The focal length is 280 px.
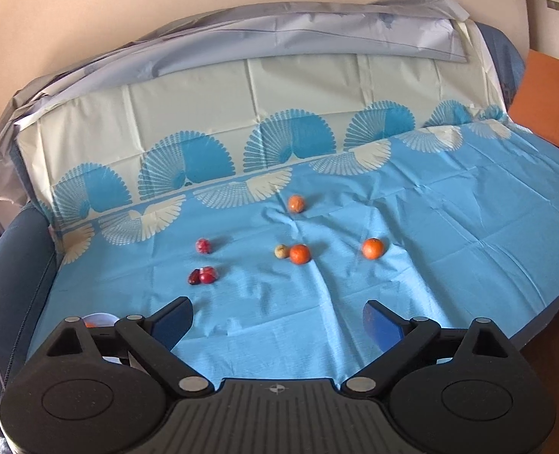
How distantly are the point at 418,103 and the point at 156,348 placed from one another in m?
0.980

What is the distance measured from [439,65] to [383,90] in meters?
0.276

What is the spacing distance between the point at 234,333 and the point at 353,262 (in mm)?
235

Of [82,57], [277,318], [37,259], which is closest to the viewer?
[277,318]

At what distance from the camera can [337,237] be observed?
1.785ft

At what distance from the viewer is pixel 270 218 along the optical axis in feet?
2.059

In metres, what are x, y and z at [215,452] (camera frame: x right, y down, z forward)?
(-0.011, 0.038, 0.036)

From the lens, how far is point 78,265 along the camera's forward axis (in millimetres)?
620

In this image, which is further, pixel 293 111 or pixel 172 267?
pixel 293 111

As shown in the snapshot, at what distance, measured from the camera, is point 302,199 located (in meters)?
0.620

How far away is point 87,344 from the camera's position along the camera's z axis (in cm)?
6.4

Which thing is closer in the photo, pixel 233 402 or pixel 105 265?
pixel 233 402

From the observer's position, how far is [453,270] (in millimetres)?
422

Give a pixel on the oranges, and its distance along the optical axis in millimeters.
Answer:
(299, 253), 503 millimeters

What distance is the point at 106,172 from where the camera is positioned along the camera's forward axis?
678 millimetres

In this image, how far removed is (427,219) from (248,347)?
431mm

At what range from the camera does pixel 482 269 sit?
16.01 inches

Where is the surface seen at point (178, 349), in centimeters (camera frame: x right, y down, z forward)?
(-15.9, 19.1, 39.8)
